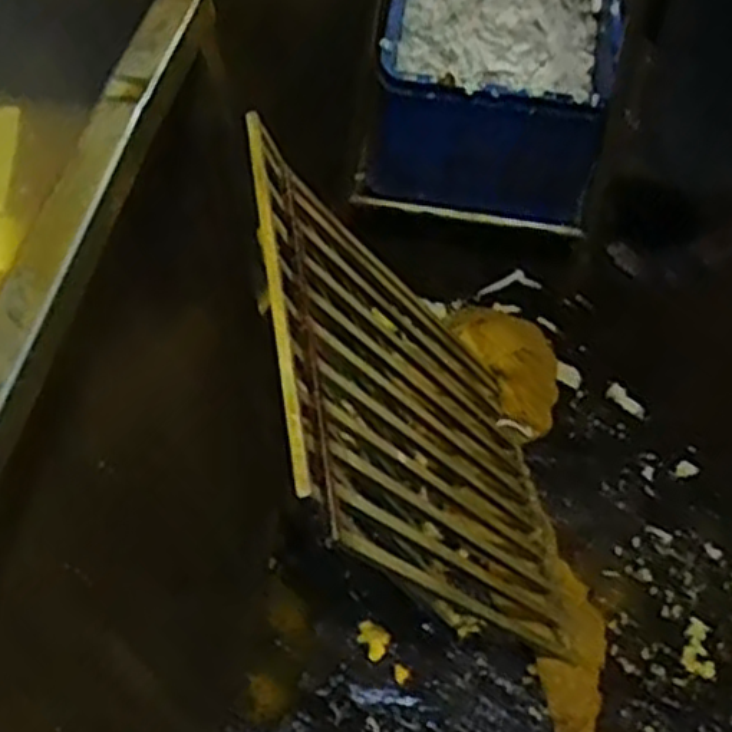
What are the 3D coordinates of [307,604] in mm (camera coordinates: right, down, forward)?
(-81, 336, 1346)

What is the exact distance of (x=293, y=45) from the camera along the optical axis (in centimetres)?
149.6

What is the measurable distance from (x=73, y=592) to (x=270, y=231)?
1.544 ft

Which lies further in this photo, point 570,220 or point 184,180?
point 570,220

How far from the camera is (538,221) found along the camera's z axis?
158.9cm

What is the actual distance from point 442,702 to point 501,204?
0.786 metres

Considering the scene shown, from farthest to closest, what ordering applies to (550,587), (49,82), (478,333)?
(478,333) → (550,587) → (49,82)

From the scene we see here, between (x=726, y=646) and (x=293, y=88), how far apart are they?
1.073 meters

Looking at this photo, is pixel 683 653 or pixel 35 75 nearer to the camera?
pixel 35 75

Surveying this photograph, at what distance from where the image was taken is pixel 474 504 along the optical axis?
1224 mm

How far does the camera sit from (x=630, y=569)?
139.6cm

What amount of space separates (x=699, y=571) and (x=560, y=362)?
39.6 cm

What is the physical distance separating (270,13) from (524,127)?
17.24 inches

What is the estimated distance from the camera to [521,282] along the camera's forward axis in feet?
5.537

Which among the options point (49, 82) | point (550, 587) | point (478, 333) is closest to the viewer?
point (49, 82)

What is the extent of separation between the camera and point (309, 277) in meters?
1.050

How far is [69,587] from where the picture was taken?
64.4cm

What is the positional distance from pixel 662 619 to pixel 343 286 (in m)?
0.680

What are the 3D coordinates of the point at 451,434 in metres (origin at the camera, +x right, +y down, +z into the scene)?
(0.112, 0.089, 1.245)

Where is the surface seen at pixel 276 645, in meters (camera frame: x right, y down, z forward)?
(-0.123, 0.384, 1.318)

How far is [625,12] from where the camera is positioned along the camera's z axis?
147.4 cm

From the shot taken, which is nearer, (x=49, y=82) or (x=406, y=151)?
(x=49, y=82)

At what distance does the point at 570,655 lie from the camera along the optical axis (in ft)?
4.197
